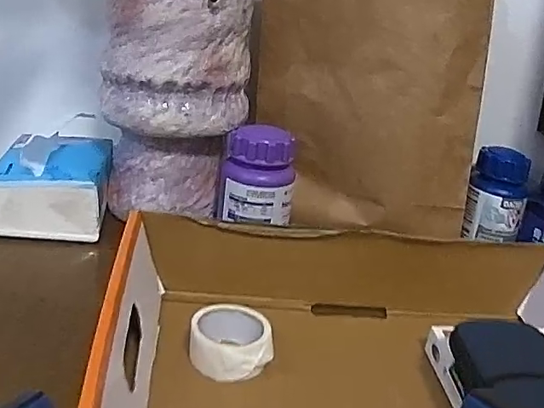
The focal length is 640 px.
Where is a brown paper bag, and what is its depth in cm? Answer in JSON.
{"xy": [373, 48], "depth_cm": 52.5}
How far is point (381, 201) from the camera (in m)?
0.569
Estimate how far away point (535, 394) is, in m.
0.321
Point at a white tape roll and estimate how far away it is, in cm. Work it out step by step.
Position in the image: (231, 337)
Edge pixels: (189, 343), (272, 343)
Size in pixels = 272 - 189 = 83 px
Real size ≈ 5.2 cm
Depth = focal length * real size / size in pixels = 640 * 5.2 / 83 = 40.1 cm
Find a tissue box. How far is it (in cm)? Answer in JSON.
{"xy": [47, 191], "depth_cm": 51.2}
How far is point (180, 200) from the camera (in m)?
0.559
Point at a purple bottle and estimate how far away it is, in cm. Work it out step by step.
Position in the image: (260, 152)
Edge pixels: (222, 171), (295, 177)
Size in pixels = sqrt((295 - 222)^2 + (177 - 171)^2) = 73 px
Real size ≈ 6.1 cm
Depth = focal length * real size / size in pixels = 640 * 6.1 / 73 = 53.5 cm
